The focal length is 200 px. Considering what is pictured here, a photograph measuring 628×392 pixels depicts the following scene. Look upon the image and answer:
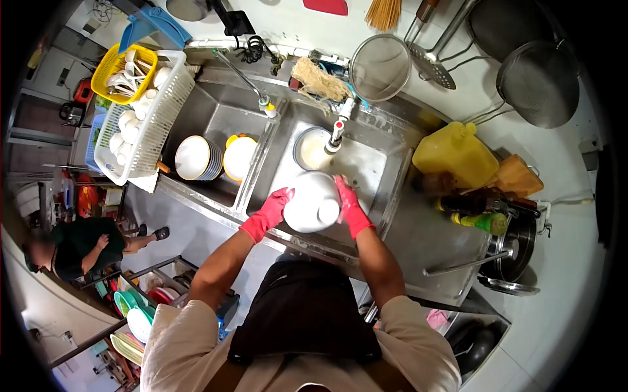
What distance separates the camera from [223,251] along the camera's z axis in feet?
1.413

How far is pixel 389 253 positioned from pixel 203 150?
0.791 m

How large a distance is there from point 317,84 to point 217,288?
55.4 cm

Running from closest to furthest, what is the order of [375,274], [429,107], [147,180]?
[375,274] < [429,107] < [147,180]

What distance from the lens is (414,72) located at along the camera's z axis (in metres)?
0.407

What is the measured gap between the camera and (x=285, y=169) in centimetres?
89.9

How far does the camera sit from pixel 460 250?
2.055 feet

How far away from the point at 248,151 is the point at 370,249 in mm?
655

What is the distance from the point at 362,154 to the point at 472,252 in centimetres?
68.0

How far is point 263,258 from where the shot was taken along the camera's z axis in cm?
144.5

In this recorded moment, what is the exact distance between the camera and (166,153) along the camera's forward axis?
0.747m

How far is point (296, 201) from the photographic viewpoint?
568mm

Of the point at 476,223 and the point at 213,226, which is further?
the point at 213,226

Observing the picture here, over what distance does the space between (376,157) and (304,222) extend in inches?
20.40

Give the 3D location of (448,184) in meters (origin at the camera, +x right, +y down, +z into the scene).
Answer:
(0.400, -0.037, 0.460)

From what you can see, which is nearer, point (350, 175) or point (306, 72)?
point (306, 72)

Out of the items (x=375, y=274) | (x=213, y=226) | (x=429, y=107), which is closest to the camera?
(x=375, y=274)

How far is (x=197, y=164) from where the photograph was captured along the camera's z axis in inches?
30.55

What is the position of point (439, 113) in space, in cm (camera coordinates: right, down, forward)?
(44.9, -28.1, 52.1)

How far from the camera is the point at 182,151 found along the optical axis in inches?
30.70

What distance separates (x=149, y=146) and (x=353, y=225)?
80.1cm

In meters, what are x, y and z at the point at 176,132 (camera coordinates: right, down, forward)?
(-0.599, -0.305, 0.756)

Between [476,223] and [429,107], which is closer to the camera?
[476,223]
